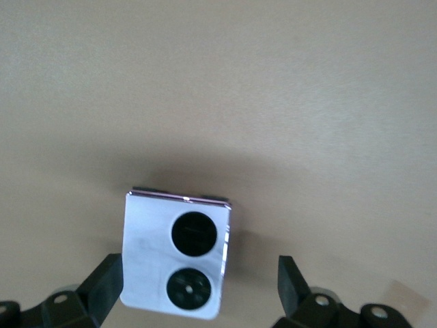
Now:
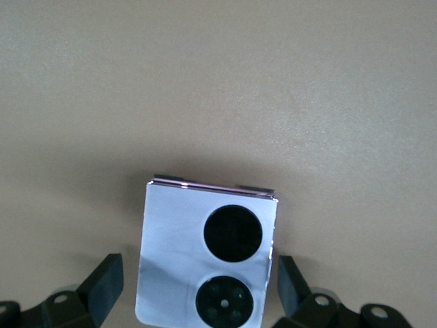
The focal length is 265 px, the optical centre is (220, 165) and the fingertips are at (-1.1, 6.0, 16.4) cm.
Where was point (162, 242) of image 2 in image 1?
[139, 241]
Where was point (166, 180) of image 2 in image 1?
[141, 191]
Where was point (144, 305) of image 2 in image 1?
[127, 291]
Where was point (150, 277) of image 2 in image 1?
[130, 269]
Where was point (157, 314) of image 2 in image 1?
[137, 298]
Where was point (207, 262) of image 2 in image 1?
[174, 256]
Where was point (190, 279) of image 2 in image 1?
[162, 270]
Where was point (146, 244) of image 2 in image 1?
[126, 242]
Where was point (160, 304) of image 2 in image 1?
[139, 290]
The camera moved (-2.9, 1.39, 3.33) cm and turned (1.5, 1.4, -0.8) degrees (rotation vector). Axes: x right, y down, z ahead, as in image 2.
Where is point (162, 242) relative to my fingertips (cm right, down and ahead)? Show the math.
Same point in image 1: (139, 241)
Lens distortion: small
With the camera's turn undone = (139, 241) rotated by (-1.5, -1.4, 0.8) degrees = (130, 248)
Parallax in x = 130 - 162 = -32 px
Pixels from centre = 130 - 220 = -90 px
Depth = (focal length * move right - pixels from centre * move ahead) / parallax = (265 * (-2.9) - (-90) * 3.33) / (-32) = (-768.5 - (-299.7)) / (-32) = -468.8 / (-32) = 14.7 cm
Right of the camera = (x - centre x) * depth / focal length = (162 - 220) * 14.7 / 265 = -3.2 cm
Down from the camera = (y - centre y) * depth / focal length = (242 - 165) * 14.7 / 265 = 4.3 cm
From the fingertips = (right, down, depth) - fingertips = (-3.2, 4.3, 14.7) - (-1.1, 6.0, 16.4) = (-2.1, -1.7, -1.7) cm
Would the fingertips close on that exact spot? no
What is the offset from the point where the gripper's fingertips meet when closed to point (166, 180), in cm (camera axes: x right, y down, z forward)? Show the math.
Same point in image 1: (141, 191)
Lens distortion: small
With the camera's turn undone = (141, 191) rotated by (-1.5, -1.4, 0.8) degrees = (133, 197)
Parallax in x = 133 - 166 = -33 px
Pixels from centre = 133 - 220 = -87 px
Depth = (focal length * move right - pixels from centre * move ahead) / parallax = (265 * (-2.9) - (-87) * 3.33) / (-33) = (-768.5 - (-289.71)) / (-33) = -478.79 / (-33) = 14.5 cm
Right of the camera = (x - centre x) * depth / focal length = (166 - 220) * 14.5 / 265 = -3.0 cm
Down from the camera = (y - centre y) * depth / focal length = (180 - 165) * 14.5 / 265 = 0.8 cm
From the fingertips = (right, down, depth) - fingertips = (-3.0, 0.8, 14.5) - (-1.1, 6.0, 16.4) = (-1.9, -5.2, -1.9) cm
Would the fingertips close on that exact spot? no
